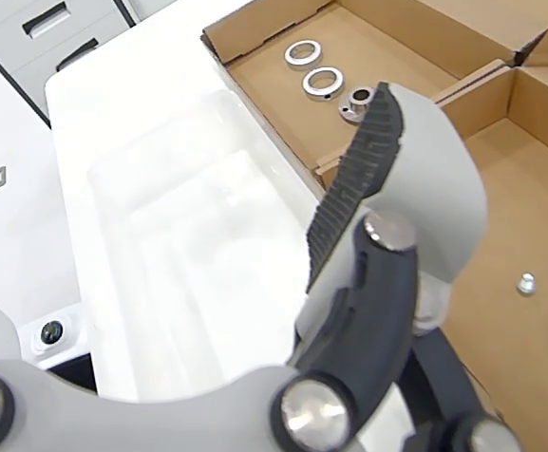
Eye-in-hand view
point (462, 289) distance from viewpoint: 45.1 cm
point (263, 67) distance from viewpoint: 64.8 cm
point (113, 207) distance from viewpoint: 58.9 cm
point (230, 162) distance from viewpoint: 58.1 cm
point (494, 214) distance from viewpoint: 47.6 cm
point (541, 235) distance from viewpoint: 46.0 cm
